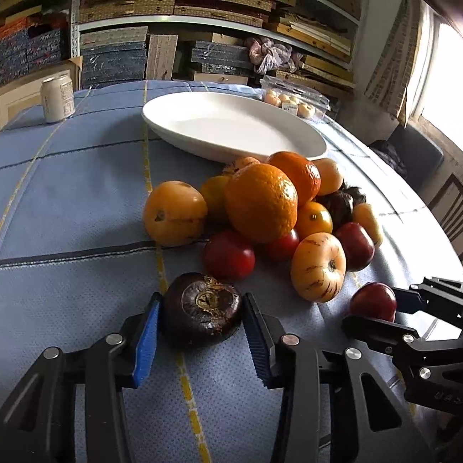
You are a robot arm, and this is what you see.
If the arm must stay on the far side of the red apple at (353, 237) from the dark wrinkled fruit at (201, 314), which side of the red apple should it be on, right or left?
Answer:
Right.
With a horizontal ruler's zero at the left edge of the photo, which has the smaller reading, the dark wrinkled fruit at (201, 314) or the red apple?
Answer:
The dark wrinkled fruit.
